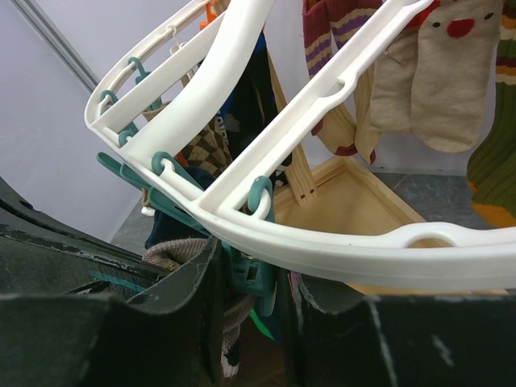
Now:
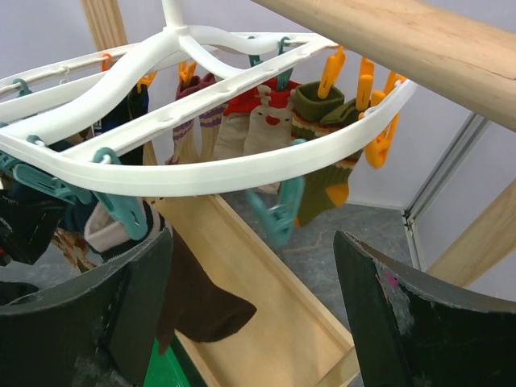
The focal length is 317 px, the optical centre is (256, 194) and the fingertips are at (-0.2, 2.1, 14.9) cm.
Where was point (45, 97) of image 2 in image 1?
[162, 76]
